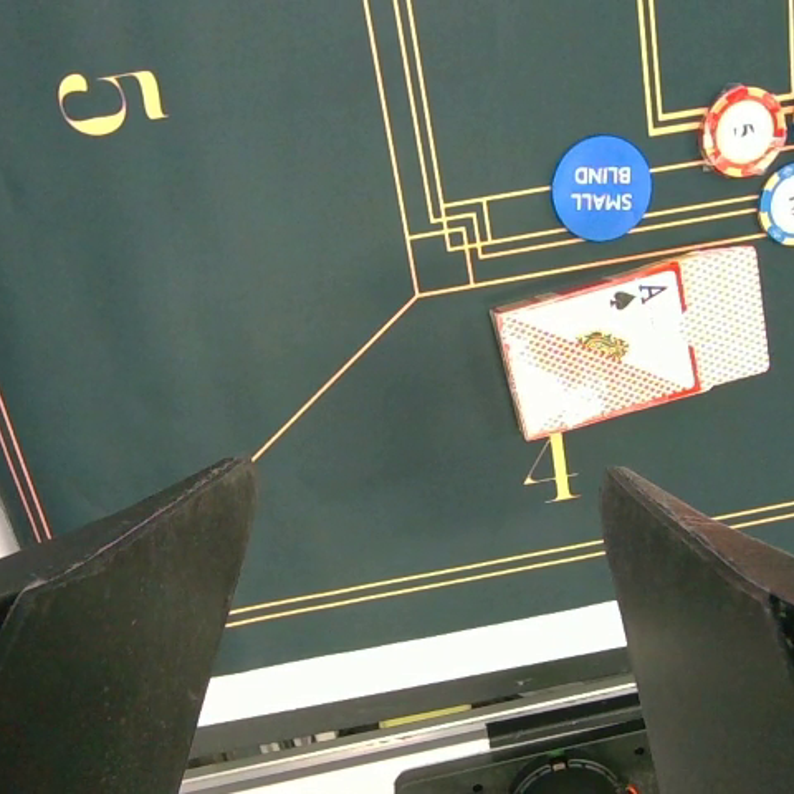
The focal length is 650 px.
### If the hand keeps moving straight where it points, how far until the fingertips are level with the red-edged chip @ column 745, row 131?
21.4 cm

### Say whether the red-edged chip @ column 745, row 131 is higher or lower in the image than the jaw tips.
higher

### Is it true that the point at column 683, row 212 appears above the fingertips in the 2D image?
yes

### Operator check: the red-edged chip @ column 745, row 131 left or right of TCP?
right

